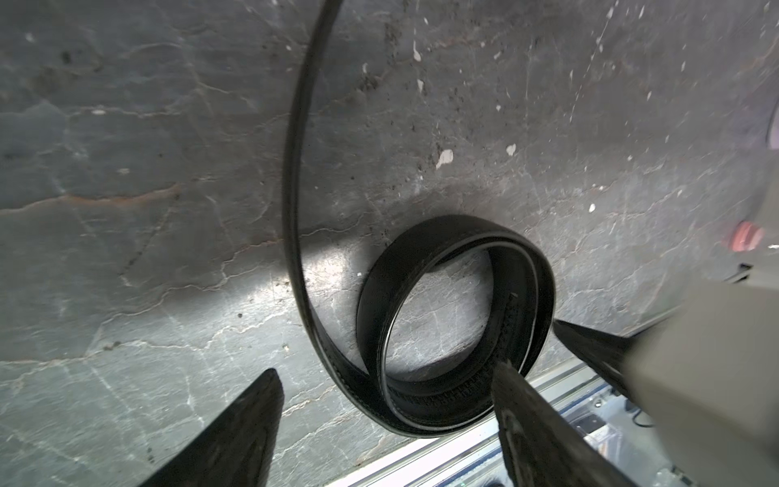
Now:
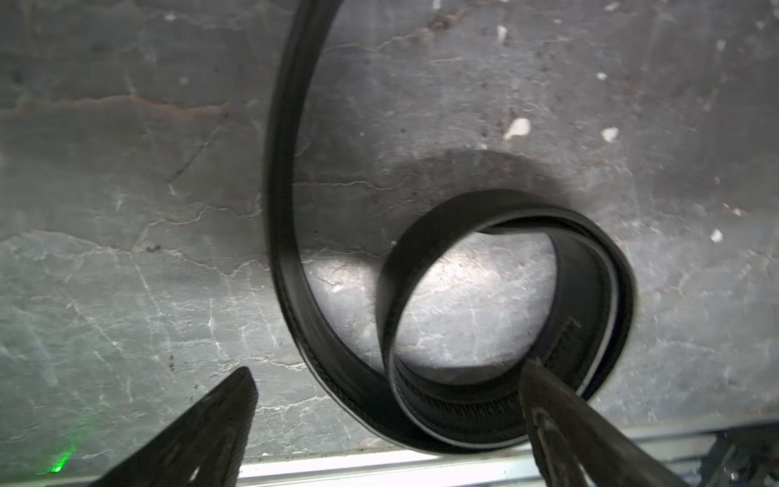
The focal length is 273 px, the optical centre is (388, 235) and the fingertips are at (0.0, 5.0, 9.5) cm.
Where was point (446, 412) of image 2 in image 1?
[432, 405]
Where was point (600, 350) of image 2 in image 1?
[533, 323]
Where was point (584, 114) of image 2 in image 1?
[491, 138]
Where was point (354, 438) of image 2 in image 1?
[351, 456]
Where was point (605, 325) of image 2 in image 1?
[534, 303]
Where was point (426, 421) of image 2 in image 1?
[416, 419]
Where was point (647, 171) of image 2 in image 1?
[541, 172]
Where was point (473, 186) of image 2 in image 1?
[418, 211]
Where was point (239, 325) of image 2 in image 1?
[222, 393]
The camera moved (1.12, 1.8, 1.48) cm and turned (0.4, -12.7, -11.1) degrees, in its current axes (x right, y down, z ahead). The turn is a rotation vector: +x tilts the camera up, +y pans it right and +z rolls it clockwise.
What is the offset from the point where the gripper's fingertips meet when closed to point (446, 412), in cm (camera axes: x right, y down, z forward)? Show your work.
Same point in image 1: (432, 405)
Lens distortion: small, but non-square pixels can throw off triangulation
Depth by eye: about 15.2 cm
Right of the camera: about 3.2 cm
Down from the camera: about 9.3 cm
From the fingertips = (right, down, depth) - fingertips = (3.2, 9.3, 15.2) - (0.0, 5.0, 9.5) = (3.2, 4.3, 5.7) cm
Would closing now pinch that exact spot? no
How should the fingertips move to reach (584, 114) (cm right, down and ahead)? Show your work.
Same point in image 1: (491, 138)
Lens distortion: small
Corrected for the turn = (491, 138) rotated by (-0.4, 12.7, 11.1) degrees = (587, 159)
Parallax in y = 159 - 114 = 45 px
Pixels from centre = 159 - 235 = -76 px
Depth = (focal length * move down - pixels from centre * move ahead) / parallax = (273 * 1.8 - (-76) * 1.48) / 45 = (491.4 - (-112.48)) / 45 = 603.88 / 45 = 13.4 cm
Right of the camera: about 9.6 cm
Down from the camera: about -5.6 cm
From the fingertips = (right, down, depth) - fingertips = (9.6, -5.6, 13.4) - (0.0, 5.0, 9.5) = (9.6, -10.6, 3.9) cm
Would closing now pinch that exact spot? no
